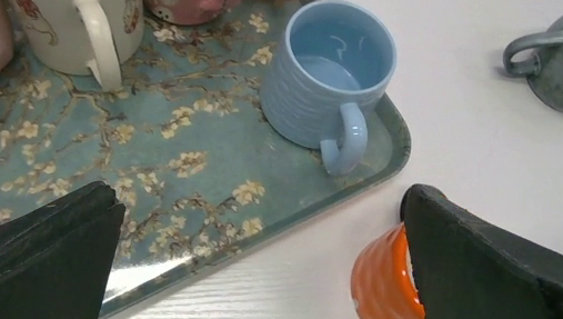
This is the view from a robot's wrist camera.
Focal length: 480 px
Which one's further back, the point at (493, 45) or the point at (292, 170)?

point at (493, 45)

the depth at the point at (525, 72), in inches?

19.4

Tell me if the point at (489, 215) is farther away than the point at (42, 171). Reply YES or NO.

YES.

